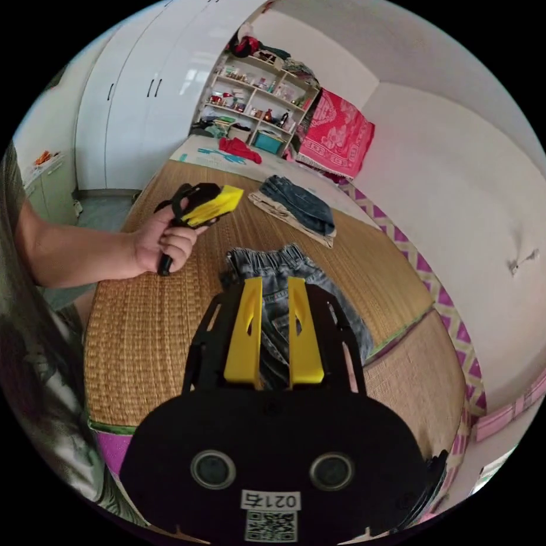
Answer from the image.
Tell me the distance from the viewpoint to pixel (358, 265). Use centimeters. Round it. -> About 69cm.
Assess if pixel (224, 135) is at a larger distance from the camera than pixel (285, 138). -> no
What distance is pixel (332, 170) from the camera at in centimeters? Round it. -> It's 176cm away.
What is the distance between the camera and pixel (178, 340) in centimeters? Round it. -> I'd say 24cm.
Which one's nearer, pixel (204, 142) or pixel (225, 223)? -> Pixel (225, 223), I think.
